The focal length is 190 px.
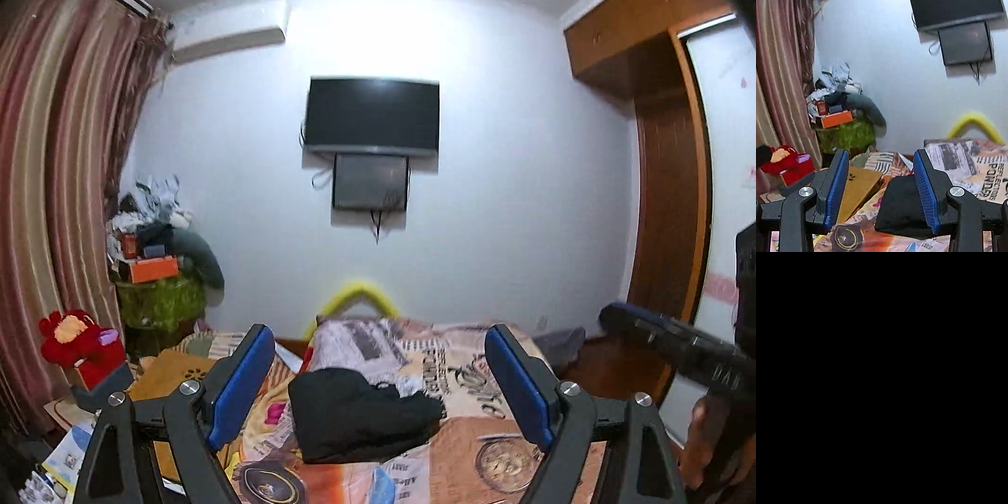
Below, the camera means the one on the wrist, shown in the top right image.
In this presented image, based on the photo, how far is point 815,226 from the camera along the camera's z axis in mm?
70

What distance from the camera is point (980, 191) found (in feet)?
1.991

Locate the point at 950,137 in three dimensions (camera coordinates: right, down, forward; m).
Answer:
(0.579, 0.105, 1.590)

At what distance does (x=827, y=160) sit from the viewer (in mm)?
1953

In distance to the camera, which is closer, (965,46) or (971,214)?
(971,214)

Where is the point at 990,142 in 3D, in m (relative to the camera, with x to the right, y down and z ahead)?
(0.513, 0.090, 0.817)

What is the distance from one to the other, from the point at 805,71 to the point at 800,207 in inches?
84.93

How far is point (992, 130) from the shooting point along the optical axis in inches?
53.87

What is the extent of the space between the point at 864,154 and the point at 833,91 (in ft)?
2.503

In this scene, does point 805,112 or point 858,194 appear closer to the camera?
point 858,194

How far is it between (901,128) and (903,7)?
110.7 cm

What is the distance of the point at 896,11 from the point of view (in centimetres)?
147.5

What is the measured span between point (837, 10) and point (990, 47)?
158.6 centimetres

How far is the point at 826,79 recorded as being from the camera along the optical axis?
196.1 centimetres

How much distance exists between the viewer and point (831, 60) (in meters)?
2.066

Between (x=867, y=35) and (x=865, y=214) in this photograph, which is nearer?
(x=865, y=214)

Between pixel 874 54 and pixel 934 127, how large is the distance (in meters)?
0.875

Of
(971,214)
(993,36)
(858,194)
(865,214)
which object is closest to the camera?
(971,214)

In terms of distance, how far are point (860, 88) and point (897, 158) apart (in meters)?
0.949

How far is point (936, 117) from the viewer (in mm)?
1621

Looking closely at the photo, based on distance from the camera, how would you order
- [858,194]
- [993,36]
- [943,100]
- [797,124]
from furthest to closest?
1. [797,124]
2. [943,100]
3. [993,36]
4. [858,194]

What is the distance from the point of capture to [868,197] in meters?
0.894

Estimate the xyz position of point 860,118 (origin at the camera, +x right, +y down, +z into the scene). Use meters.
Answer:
(-0.206, -0.069, 1.825)
